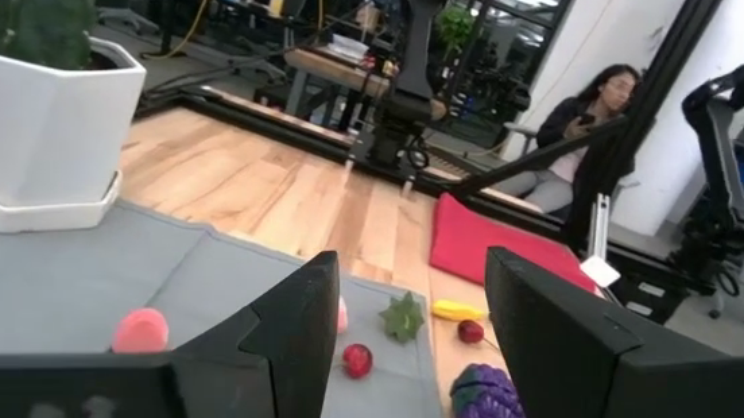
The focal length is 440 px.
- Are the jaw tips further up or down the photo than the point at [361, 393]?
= up
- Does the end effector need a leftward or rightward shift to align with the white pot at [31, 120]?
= left
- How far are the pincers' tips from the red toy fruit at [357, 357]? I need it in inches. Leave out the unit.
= 9.4
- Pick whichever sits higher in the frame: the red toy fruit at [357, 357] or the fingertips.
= the fingertips
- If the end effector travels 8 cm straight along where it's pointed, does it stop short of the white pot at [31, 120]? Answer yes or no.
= yes
